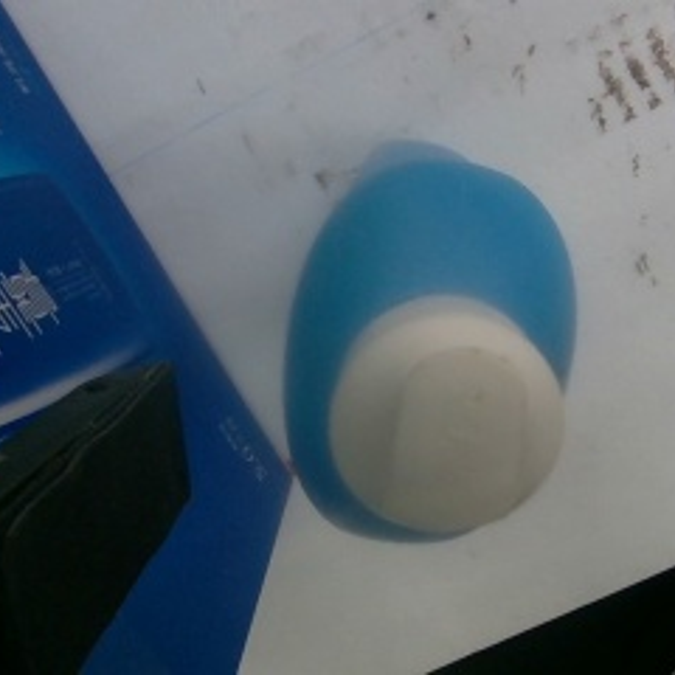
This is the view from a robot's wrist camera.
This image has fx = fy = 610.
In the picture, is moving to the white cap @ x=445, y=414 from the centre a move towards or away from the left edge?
away from
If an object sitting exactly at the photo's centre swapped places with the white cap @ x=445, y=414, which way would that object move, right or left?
right
